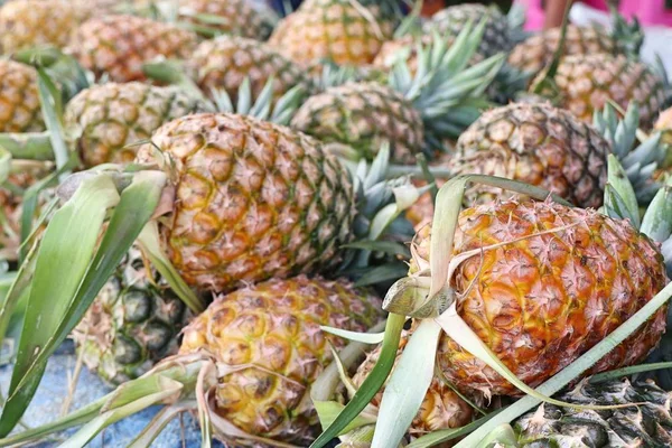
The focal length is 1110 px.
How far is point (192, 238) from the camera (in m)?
0.840
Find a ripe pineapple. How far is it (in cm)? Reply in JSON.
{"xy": [546, 290], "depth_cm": 66.3}
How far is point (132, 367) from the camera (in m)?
0.920
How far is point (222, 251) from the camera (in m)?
0.850
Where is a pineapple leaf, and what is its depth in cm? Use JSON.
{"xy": [621, 193], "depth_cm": 78.9}
